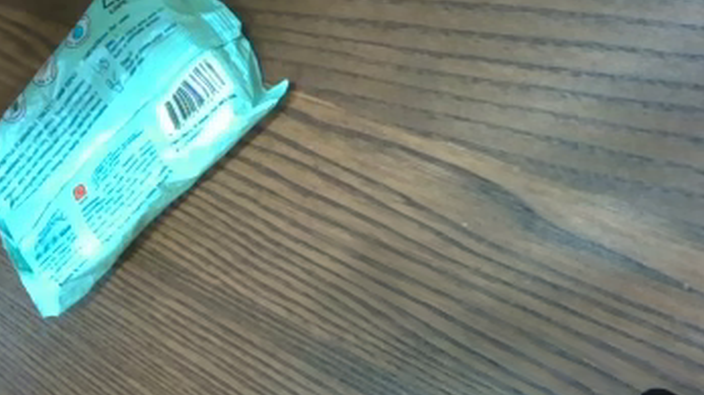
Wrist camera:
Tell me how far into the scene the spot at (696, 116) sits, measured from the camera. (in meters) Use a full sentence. From the viewpoint of this photo, the spot at (696, 116) is 0.17 meters away.
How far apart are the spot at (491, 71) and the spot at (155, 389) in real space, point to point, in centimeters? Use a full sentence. Measured in 3D, the distance from the spot at (491, 71) to the spot at (155, 389) is 17 centimeters.
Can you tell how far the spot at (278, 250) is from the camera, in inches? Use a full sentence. From the lens, the spot at (278, 250) is about 9 inches away.
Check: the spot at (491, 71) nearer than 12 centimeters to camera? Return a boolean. False
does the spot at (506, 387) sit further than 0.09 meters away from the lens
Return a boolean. True
